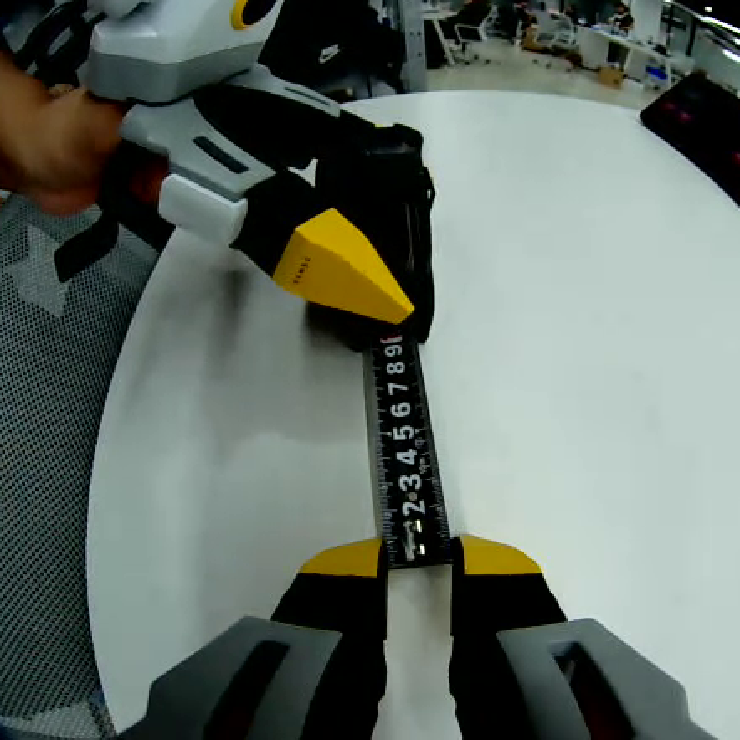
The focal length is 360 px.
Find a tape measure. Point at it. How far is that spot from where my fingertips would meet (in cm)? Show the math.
Where the fingertips would meet: pixel (430, 523), depth: about 12.5 cm
Tape measure: pixel (414, 529), depth: about 10.8 cm
Forward = object depth - fingertip depth = 10.8 - 12.5 = -1.7 cm
Right of the fingertips: about -0.6 cm
Down from the fingertips: about -0.7 cm
Total distance = sqrt(forward^2 + right^2 + down^2) = sqrt((-1.7)^2 + (-0.6)^2 + (-0.7)^2) = 1.9 cm
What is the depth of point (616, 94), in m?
2.28
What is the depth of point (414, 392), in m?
0.14
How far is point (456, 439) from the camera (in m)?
0.15
